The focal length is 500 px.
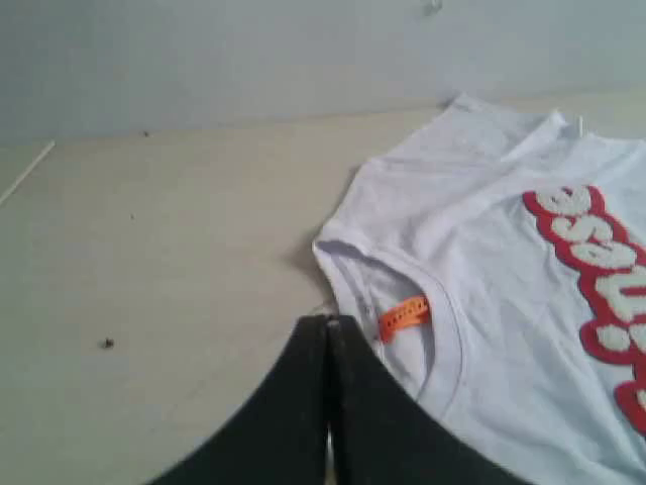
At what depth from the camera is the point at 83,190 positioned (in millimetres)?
583

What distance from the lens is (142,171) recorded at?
0.612m

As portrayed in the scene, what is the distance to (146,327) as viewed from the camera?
1.263ft

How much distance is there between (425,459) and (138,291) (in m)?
0.398

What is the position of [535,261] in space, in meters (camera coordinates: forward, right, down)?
(0.405, 0.174, 0.033)

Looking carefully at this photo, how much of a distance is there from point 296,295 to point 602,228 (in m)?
0.268

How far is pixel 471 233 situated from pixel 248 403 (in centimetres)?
39.4

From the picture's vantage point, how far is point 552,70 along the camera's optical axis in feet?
2.181

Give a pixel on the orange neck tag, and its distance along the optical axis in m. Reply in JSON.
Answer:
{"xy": [404, 316], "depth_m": 0.353}

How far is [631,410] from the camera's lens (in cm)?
29.0

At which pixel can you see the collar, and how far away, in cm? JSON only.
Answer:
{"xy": [447, 312], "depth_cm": 35.9}

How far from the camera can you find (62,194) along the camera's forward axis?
581 mm

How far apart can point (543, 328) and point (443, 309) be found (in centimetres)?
6.7

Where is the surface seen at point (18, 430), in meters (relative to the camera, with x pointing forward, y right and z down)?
(0.319, -0.192, 0.134)

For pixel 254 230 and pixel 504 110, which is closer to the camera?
pixel 254 230

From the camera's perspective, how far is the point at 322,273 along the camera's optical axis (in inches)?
16.46

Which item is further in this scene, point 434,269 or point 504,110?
point 504,110

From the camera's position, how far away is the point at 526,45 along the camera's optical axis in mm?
642

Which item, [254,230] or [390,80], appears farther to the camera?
[390,80]
